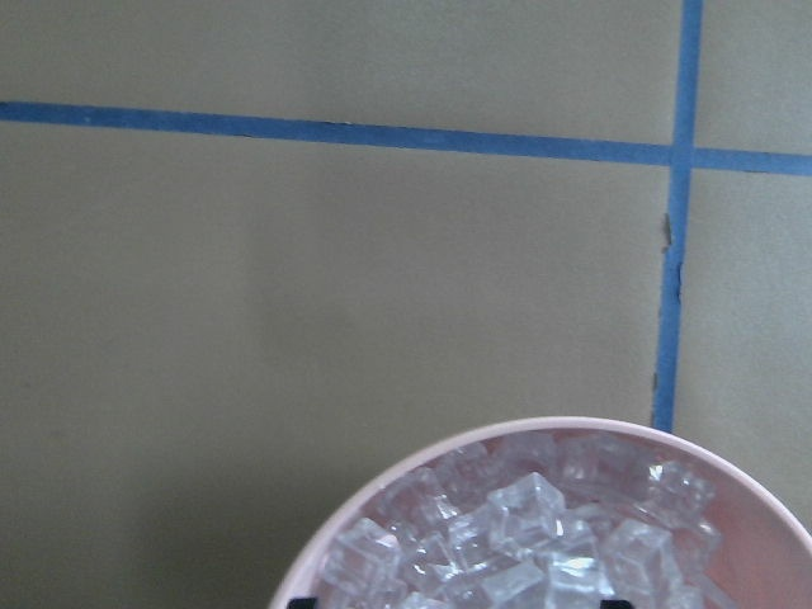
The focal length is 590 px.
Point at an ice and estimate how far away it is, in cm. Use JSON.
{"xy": [362, 561], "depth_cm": 22.3}
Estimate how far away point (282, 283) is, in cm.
28.6
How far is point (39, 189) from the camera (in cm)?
28.6
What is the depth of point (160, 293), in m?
0.286
